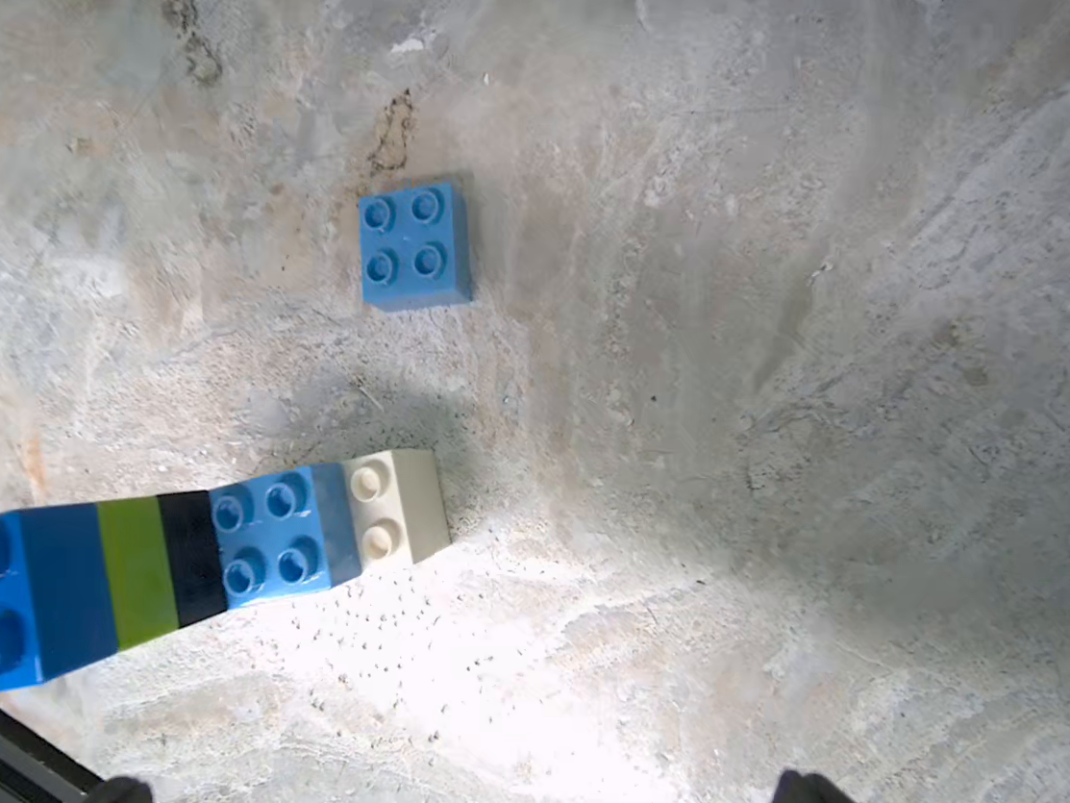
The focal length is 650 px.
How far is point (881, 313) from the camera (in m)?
0.19
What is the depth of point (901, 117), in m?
0.19
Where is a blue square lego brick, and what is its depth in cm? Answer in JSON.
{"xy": [411, 224], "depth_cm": 20.5}
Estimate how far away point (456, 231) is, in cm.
20.7
